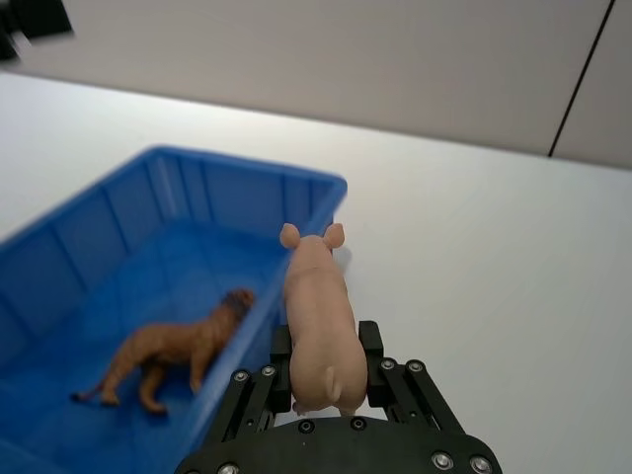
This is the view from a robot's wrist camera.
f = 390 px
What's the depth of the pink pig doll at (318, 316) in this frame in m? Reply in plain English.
The pink pig doll at (318, 316) sits about 0.157 m away.

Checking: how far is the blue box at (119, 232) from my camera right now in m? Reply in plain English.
Looks like 0.312 m.

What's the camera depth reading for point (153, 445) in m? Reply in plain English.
About 0.208 m from the camera.

